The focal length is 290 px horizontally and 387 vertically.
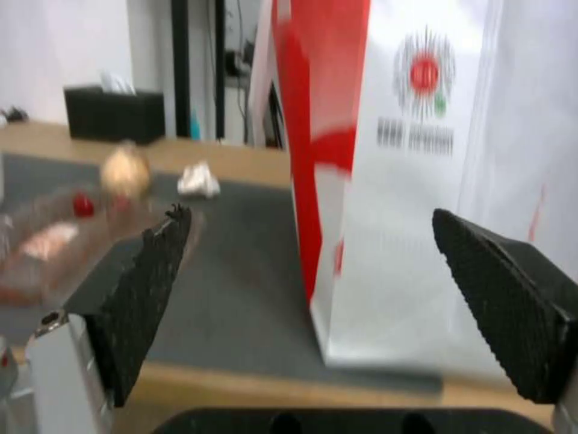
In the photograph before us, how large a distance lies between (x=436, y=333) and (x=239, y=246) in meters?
0.259

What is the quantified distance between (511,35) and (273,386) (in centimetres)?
25.5

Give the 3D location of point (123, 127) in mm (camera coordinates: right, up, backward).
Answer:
(-429, 168, -748)

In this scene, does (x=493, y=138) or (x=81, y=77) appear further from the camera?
(x=81, y=77)

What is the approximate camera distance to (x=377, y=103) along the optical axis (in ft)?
0.687

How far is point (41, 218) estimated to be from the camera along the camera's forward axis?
15.52 inches

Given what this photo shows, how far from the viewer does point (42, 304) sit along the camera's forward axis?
29.9cm

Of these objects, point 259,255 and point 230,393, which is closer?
point 230,393

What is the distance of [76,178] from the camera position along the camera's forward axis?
0.559m

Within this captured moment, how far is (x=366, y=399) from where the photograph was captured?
24.0 cm

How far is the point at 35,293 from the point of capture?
0.302 meters

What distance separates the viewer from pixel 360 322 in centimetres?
24.8

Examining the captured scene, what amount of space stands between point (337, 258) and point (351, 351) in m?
0.066

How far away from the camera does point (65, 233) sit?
38.3 centimetres

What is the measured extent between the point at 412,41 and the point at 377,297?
0.145 meters

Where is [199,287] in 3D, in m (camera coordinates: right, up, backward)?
(-0.105, -0.062, -0.336)

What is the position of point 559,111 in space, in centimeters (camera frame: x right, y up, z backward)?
(18.1, 5.2, -19.8)

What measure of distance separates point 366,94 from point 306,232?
0.328 feet

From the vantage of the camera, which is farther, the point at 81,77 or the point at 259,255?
the point at 81,77

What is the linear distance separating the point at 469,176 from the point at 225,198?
41.0cm

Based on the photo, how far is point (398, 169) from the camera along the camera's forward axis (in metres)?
0.217

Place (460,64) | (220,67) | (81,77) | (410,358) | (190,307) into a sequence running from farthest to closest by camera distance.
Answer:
(220,67)
(81,77)
(190,307)
(410,358)
(460,64)

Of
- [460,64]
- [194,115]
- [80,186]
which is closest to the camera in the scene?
[460,64]
